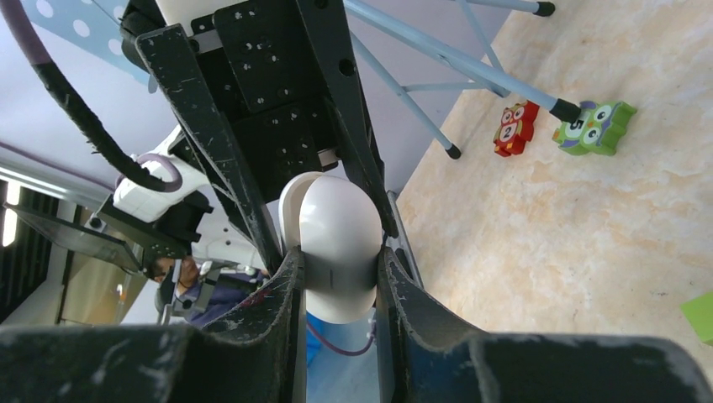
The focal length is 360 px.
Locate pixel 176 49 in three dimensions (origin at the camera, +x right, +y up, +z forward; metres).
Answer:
(-0.078, 0.067, 0.157)

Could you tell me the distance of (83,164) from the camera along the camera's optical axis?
31.02 inches

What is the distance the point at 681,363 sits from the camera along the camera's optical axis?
0.03 metres

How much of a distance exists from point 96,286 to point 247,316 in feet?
16.46

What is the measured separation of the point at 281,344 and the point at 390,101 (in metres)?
0.73

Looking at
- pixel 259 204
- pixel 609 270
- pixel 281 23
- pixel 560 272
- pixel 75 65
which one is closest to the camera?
pixel 259 204

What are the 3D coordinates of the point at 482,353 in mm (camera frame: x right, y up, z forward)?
(12, -15, 36)

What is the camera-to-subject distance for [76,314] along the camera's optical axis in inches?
158.54

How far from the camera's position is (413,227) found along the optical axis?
684mm

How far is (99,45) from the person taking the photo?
463 millimetres

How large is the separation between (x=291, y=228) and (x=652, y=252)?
29.3 cm

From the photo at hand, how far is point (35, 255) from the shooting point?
3625 mm

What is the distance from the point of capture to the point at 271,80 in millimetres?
181

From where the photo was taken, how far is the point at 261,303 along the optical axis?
8.7 centimetres

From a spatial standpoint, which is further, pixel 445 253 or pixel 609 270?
pixel 445 253

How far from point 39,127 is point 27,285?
159.75 inches

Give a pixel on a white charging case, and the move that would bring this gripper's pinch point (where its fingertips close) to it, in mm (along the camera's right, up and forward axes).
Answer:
(336, 227), offset (-3, 12, -27)

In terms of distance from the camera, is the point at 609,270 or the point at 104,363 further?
the point at 609,270
